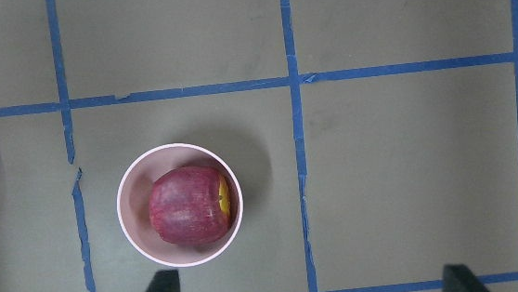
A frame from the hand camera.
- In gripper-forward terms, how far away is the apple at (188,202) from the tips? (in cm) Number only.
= 23.2
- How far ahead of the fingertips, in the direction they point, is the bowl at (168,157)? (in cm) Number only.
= 28.1
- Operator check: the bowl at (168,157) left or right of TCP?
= left
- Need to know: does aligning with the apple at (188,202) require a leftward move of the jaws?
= Yes
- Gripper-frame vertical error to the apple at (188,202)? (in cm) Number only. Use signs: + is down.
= 4.0
